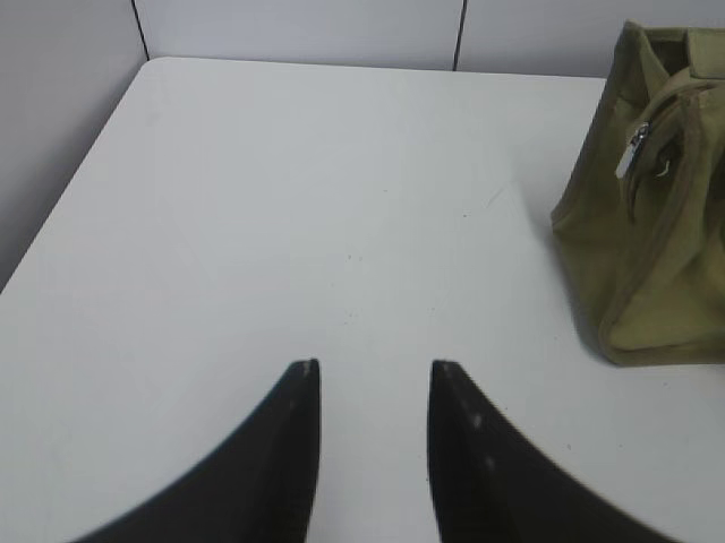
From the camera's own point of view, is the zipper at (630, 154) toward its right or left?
right
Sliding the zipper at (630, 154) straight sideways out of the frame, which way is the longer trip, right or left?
left
